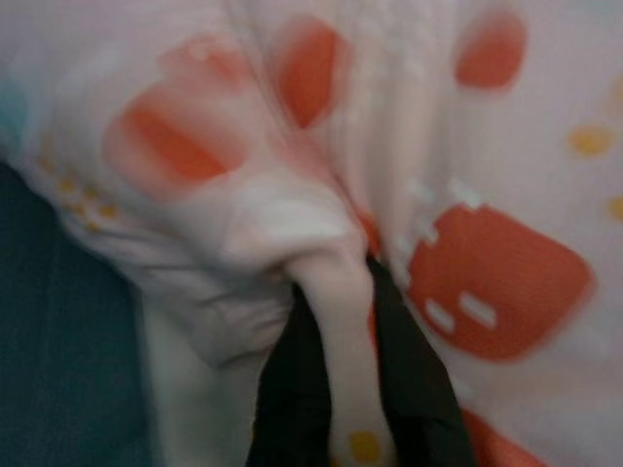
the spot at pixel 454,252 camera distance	7.9 centimeters
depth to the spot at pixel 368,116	9.5 centimeters
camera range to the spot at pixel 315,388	6.1 centimeters
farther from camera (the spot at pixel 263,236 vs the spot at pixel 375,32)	The spot at pixel 375,32
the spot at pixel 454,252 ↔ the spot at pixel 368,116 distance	3.8 centimeters
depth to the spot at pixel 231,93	8.9 centimeters
